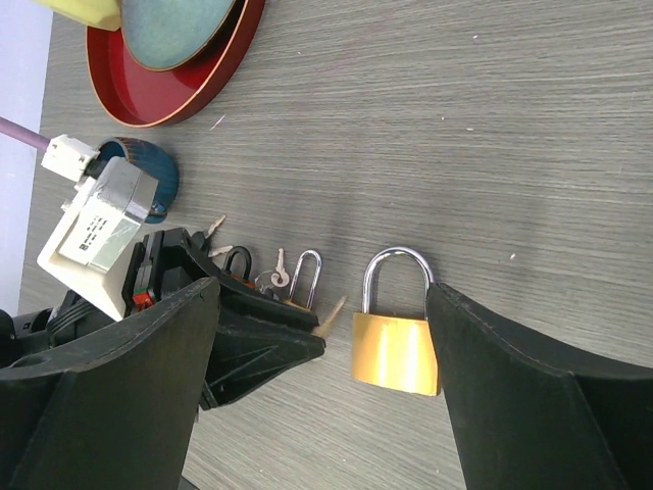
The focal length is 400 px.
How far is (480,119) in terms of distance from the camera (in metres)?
0.27

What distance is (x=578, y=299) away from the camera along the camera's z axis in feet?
0.77

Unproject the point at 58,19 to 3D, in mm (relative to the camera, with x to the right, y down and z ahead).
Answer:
(-419, -349, 614)

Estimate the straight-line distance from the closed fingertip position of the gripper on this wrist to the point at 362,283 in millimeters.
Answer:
166

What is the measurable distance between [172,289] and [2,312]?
3.29 inches

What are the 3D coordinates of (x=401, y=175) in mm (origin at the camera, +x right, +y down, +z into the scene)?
(55, -52, 298)

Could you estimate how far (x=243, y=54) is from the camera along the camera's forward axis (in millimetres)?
389

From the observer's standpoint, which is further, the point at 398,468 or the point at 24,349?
the point at 398,468

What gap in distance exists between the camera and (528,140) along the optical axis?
0.828 ft

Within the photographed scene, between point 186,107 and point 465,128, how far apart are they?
10.82 inches

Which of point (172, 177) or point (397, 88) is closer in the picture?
point (397, 88)

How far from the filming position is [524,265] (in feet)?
0.82

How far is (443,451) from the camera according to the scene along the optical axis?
0.27 meters

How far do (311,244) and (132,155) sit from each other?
0.675 feet

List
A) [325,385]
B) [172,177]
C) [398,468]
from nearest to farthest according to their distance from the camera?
[398,468]
[325,385]
[172,177]

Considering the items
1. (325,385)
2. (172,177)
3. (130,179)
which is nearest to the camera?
(130,179)

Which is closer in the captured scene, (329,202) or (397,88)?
(397,88)

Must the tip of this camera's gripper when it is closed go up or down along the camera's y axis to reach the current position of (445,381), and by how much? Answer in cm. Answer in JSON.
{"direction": "down", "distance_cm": 2.6}

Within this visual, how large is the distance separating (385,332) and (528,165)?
14.4 centimetres

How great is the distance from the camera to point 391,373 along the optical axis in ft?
0.90

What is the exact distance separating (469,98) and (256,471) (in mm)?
360

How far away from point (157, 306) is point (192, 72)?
38.4cm

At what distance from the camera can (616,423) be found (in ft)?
0.17

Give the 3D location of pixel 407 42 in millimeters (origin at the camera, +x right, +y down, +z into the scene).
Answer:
(60, -153, 300)

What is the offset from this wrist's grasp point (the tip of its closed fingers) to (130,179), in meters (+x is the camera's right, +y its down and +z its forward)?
(-0.090, -0.049, 0.037)

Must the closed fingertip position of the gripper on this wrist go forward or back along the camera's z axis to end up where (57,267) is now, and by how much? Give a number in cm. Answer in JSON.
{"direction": "forward", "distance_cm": 3.2}

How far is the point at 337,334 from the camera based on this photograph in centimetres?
32.3
